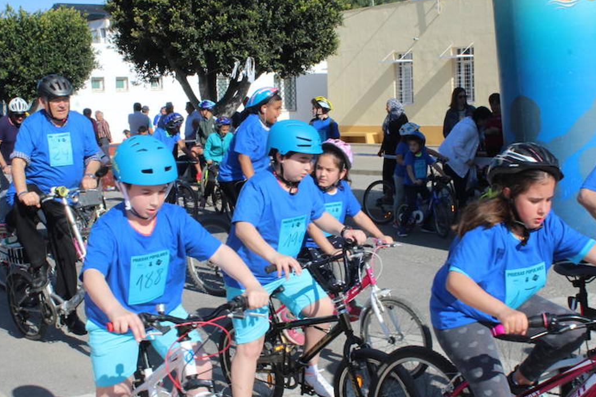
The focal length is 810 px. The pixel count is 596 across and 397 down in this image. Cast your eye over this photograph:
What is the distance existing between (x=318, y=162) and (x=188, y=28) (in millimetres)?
18178

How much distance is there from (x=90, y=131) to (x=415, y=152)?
519 centimetres

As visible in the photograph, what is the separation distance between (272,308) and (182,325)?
1.62 meters

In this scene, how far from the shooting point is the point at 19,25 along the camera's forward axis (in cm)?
3583

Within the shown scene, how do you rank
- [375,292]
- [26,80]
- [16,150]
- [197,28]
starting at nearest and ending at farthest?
[375,292] → [16,150] → [197,28] → [26,80]

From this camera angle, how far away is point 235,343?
5.09 meters

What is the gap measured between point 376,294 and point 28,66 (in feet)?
110

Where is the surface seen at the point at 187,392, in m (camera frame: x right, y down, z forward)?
(-0.44, 0.77, 3.22)

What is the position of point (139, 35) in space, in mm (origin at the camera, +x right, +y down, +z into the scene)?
(-4716, -4844, 24045)

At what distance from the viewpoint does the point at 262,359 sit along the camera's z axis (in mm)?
4880

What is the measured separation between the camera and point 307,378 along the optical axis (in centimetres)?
492

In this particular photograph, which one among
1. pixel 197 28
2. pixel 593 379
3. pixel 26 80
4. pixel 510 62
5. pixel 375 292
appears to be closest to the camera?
pixel 593 379

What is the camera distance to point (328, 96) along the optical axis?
30.2m

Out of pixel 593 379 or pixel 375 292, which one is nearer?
pixel 593 379

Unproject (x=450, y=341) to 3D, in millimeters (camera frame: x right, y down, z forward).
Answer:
(680, 635, 3628)

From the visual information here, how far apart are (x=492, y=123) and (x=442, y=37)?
1503cm

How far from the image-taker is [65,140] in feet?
22.6

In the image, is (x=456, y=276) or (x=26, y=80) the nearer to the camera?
(x=456, y=276)

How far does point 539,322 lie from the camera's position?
2970 millimetres

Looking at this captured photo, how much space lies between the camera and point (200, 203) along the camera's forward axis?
13555 mm

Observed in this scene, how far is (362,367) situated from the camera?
429 centimetres

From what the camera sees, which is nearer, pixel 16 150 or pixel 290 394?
pixel 290 394

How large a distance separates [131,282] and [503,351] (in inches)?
109
